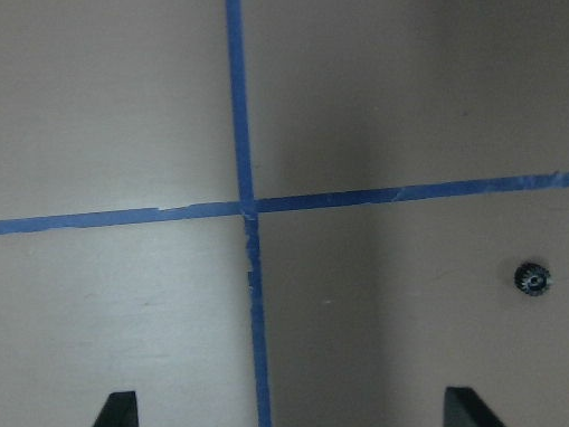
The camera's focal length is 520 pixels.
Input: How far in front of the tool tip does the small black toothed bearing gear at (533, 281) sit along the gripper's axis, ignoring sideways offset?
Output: Still 0.183 metres.
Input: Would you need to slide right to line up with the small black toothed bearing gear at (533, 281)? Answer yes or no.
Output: Yes.
